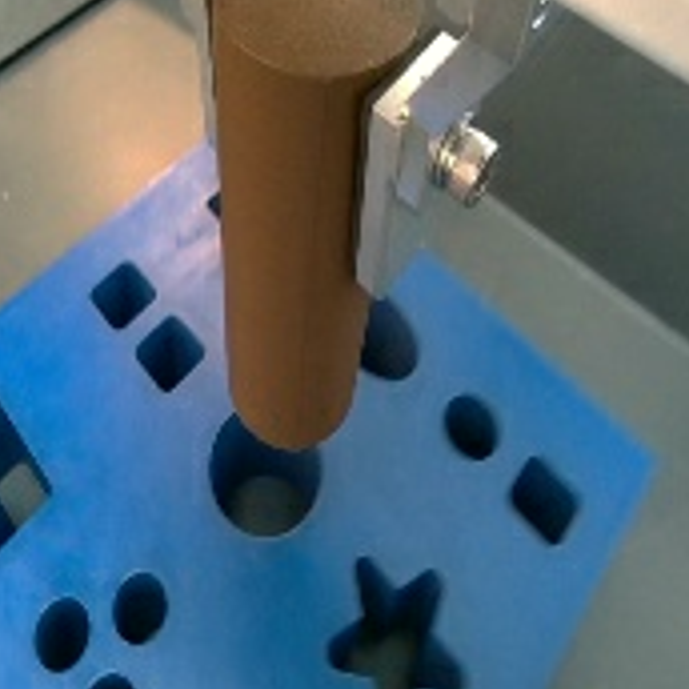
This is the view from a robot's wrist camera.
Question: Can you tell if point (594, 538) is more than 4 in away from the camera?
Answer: Yes.

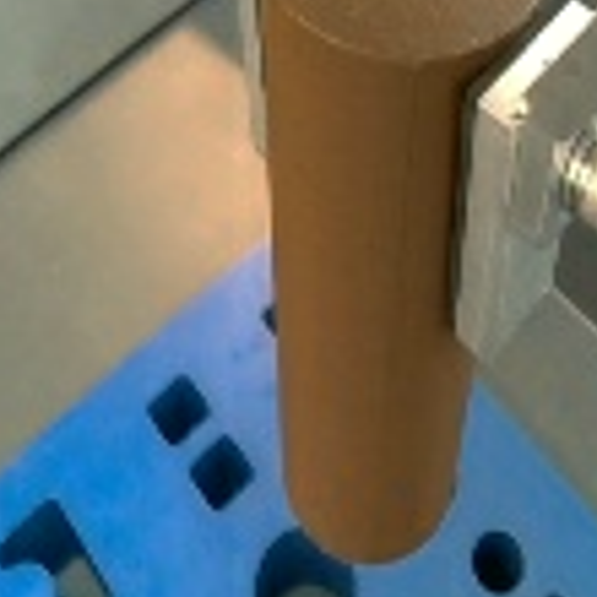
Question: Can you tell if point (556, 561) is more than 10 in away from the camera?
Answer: Yes.

